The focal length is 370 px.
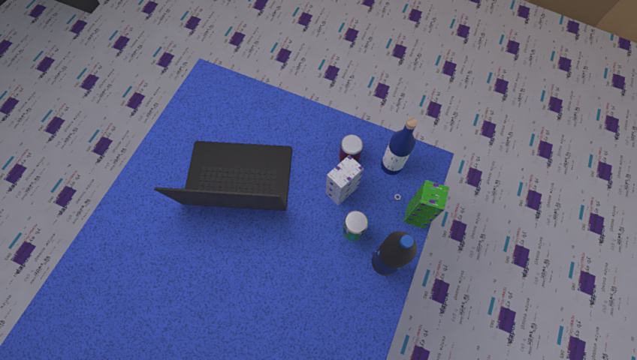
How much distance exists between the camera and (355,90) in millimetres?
2546

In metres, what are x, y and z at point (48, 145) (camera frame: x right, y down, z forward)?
(-1.724, -0.218, 2.364)

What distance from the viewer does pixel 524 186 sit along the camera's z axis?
2.293 m

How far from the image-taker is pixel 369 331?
111.8 cm

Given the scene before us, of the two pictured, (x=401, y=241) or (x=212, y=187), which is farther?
(x=212, y=187)

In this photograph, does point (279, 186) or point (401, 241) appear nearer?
point (401, 241)

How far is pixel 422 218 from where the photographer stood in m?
1.155

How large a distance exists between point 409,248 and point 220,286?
1.988 ft

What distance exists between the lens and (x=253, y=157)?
4.318ft

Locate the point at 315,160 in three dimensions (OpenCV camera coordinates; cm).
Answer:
(-0.9, -7.1, 132.9)

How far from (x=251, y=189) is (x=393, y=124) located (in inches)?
56.81

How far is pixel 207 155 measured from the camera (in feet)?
4.323

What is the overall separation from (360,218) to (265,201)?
0.295m

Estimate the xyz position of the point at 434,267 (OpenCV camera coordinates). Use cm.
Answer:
(65.9, 49.7, 210.3)

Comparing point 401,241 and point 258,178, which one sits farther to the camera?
point 258,178

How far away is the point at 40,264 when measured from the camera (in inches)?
82.16

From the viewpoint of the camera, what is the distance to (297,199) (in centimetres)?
127.3

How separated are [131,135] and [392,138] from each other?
1917mm

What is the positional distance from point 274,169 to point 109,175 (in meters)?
1.512

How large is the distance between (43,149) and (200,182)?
1.730 m

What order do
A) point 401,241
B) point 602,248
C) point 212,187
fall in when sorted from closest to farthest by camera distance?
point 401,241
point 212,187
point 602,248

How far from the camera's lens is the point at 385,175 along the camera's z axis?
4.293 feet

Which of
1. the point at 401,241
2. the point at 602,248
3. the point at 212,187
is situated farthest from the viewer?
the point at 602,248
